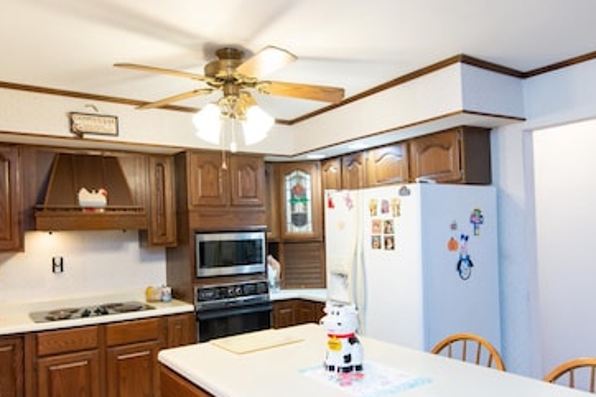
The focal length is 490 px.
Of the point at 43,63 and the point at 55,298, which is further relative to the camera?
the point at 55,298

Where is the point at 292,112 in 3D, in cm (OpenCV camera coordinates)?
(-4, -71, 422)

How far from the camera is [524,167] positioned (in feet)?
10.7

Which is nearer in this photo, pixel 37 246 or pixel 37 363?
pixel 37 363

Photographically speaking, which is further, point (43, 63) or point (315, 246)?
point (315, 246)

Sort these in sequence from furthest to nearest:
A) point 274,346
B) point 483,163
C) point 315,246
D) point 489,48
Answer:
point 315,246, point 483,163, point 489,48, point 274,346

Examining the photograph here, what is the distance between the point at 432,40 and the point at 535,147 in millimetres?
2109

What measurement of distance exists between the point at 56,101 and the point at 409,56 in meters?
2.32

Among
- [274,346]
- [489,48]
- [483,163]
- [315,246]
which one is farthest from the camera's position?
[315,246]

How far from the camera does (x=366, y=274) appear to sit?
3.24 meters

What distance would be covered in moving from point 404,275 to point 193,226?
1.74 m

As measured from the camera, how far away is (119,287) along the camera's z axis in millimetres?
4118

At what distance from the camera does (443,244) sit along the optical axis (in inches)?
118

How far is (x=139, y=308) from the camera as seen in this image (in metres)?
3.75

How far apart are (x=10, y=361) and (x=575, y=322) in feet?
13.7

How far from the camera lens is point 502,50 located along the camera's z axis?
111 inches

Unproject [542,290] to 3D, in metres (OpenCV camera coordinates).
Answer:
(2.11, 0.80, 4.16)

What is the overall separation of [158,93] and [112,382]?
80.3 inches

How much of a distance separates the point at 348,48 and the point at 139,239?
2.52 metres

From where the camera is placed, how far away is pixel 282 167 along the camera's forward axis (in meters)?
4.71

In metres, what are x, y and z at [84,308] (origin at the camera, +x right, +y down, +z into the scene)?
(-1.63, 0.85, 3.78)

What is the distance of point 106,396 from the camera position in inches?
133

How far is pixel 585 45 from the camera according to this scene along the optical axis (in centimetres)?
277
